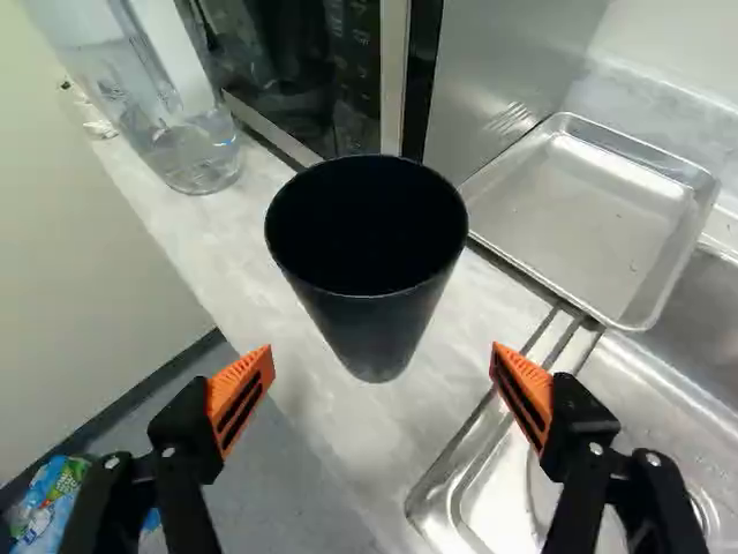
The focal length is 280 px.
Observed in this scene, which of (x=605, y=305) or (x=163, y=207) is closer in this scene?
(x=605, y=305)

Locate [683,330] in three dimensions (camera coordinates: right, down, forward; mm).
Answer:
(428, 59, 376)

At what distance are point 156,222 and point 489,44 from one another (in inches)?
16.30

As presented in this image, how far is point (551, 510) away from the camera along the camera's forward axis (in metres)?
0.205

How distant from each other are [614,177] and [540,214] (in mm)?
146

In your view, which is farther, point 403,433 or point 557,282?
point 557,282

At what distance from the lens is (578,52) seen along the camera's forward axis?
0.333 meters

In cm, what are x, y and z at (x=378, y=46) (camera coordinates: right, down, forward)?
(-0.1, -15.2, 17.0)

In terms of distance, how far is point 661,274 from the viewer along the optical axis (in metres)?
0.276

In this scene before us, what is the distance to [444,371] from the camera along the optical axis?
25.2cm

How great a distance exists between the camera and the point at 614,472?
99mm

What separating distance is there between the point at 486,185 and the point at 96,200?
0.811 m

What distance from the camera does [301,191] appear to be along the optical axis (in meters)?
0.153

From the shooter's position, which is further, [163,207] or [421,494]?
[163,207]

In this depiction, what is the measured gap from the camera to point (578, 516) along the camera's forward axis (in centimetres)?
8.2

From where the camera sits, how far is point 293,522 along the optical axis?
2.675ft

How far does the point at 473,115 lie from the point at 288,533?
1104mm

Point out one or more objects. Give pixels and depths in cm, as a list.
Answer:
- counter [346,427]: 23.1 cm
